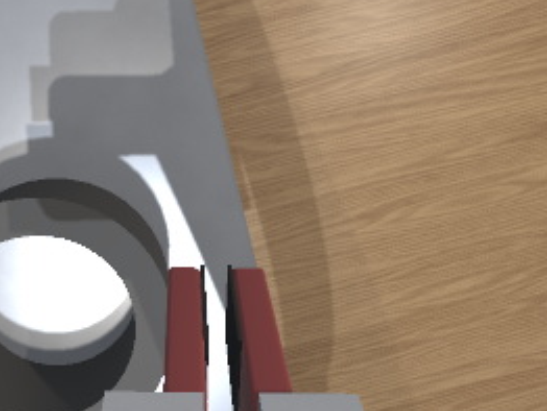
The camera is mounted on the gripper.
Euclidean the spot at (24, 259)–the spot at (1, 65) (mm): 91
Euclidean the spot at (376, 149)–the spot at (234, 251) (mm): 816
Euclidean the spot at (433, 403)–the spot at (3, 147) (mm): 1093
depth of the spot at (234, 251) (mm): 286
the spot at (433, 403) observed depth (mm): 1190
camera depth of the spot at (49, 218) (mm): 218
